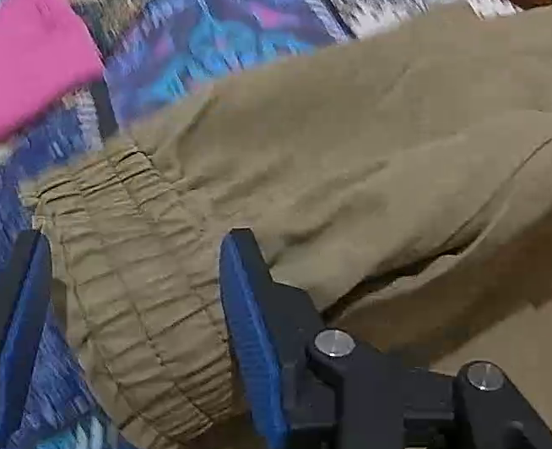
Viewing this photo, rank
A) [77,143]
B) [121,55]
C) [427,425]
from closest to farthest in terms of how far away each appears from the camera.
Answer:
[427,425]
[77,143]
[121,55]

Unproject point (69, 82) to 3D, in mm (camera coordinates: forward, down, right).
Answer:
(386, -114, -167)

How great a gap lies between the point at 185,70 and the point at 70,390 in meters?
0.209

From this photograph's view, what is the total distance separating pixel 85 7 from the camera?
43.2 cm

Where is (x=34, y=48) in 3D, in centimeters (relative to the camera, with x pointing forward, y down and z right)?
(40.7, -15.5, -21.4)

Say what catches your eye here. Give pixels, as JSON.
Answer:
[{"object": "khaki pants", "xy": [403, 153]}, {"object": "gathered elastic waistband", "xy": [142, 297]}]

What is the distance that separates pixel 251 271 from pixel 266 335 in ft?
0.067

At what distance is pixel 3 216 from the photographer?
28.4cm

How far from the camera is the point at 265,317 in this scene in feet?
0.299

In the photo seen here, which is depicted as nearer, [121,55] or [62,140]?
[62,140]

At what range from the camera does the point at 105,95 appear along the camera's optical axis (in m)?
0.337

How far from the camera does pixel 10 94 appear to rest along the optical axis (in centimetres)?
38.6

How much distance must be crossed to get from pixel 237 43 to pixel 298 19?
0.056 m

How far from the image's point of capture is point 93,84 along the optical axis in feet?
1.156

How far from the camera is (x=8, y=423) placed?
0.067m

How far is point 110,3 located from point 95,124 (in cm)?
17.7

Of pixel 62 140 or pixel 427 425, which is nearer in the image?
pixel 427 425

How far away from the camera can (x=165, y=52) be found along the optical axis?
327mm
